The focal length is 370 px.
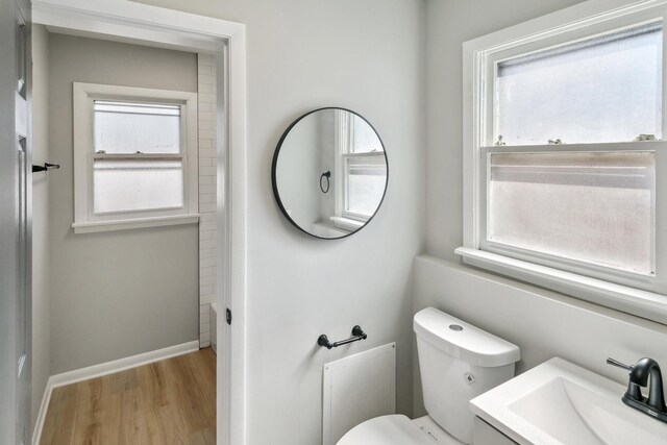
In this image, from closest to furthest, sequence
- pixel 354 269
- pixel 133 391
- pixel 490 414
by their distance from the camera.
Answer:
1. pixel 490 414
2. pixel 354 269
3. pixel 133 391

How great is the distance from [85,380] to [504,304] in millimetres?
2857

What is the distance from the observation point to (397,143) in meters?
1.84

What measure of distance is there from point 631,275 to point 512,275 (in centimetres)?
40

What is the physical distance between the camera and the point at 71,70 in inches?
97.3

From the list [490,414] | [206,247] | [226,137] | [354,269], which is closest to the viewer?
[490,414]

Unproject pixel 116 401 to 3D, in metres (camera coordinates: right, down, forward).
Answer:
(-1.44, 1.19, 2.44)

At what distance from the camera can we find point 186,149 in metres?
2.93

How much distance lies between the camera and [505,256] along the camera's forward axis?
5.36 feet

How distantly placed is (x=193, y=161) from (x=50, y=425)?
1.95 meters

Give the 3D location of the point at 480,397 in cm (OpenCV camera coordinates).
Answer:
(46, 54, 114)

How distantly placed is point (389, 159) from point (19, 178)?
141cm

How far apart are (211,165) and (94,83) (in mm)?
943

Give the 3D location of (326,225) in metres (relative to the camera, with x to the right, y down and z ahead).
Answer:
(-0.03, 0.01, 1.62)

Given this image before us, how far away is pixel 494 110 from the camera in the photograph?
1.66 metres

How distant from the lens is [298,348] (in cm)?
161

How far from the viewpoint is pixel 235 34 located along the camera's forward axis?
1377 millimetres

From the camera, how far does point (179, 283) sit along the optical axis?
2.98 meters

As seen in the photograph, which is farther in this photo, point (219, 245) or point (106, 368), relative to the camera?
point (106, 368)

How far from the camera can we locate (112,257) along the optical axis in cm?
271

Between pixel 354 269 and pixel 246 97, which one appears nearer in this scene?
pixel 246 97

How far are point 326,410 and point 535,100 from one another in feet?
5.30

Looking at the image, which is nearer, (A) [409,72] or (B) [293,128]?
(B) [293,128]
